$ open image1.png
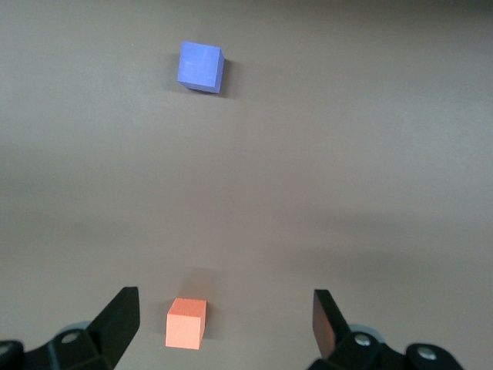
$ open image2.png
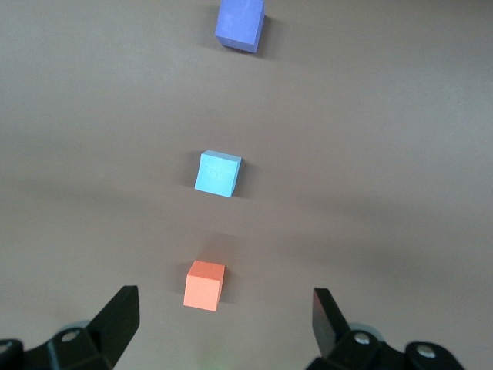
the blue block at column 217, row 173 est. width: 0.064 metres
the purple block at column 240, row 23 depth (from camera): 0.428 metres
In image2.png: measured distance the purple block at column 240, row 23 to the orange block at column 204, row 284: 0.430 metres
